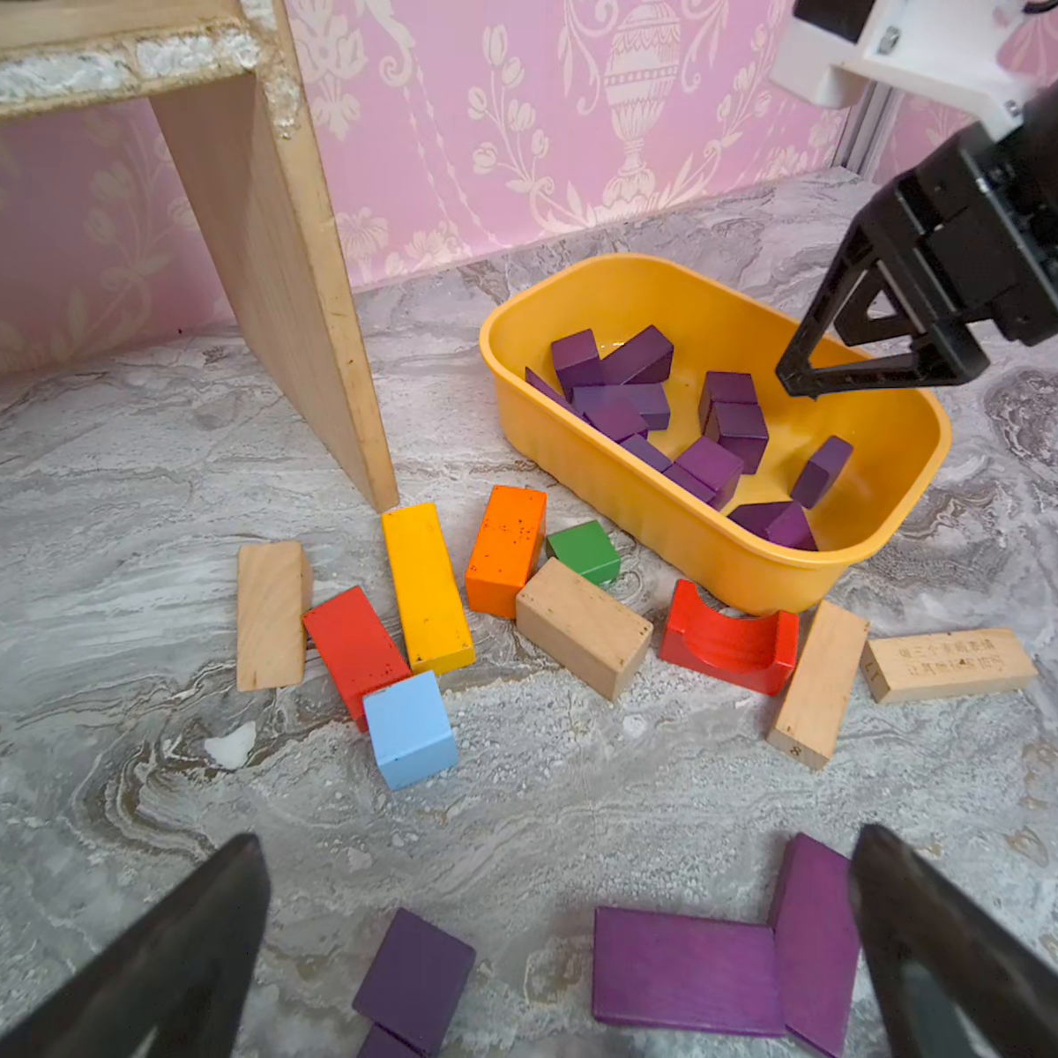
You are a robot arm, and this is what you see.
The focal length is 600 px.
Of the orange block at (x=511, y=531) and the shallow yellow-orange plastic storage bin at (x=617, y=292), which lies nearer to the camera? The orange block.
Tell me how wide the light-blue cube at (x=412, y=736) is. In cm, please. 3.0 centimetres.
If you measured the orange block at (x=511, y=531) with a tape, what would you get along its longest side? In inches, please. 2.5 inches.
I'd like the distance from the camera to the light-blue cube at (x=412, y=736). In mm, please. 235 millimetres.
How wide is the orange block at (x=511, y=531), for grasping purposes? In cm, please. 3.2 centimetres.
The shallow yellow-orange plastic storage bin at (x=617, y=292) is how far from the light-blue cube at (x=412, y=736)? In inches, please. 12.1 inches.
